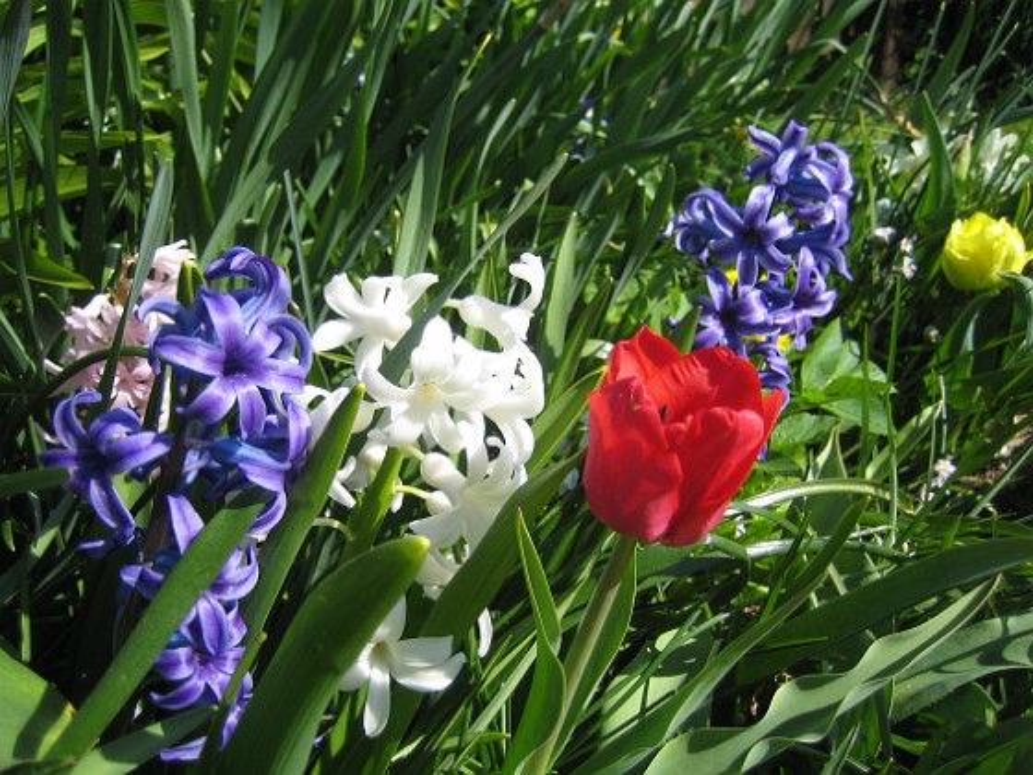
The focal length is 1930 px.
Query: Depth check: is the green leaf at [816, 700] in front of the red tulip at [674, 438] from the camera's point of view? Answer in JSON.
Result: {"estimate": false}
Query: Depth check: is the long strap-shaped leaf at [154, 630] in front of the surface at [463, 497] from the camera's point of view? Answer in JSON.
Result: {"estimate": true}
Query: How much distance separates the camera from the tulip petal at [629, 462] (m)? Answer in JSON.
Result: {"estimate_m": 0.530}
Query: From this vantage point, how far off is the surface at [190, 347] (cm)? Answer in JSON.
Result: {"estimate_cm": 51.6}
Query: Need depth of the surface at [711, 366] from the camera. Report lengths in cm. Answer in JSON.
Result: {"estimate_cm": 55.3}
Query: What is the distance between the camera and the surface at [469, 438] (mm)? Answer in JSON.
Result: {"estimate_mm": 587}
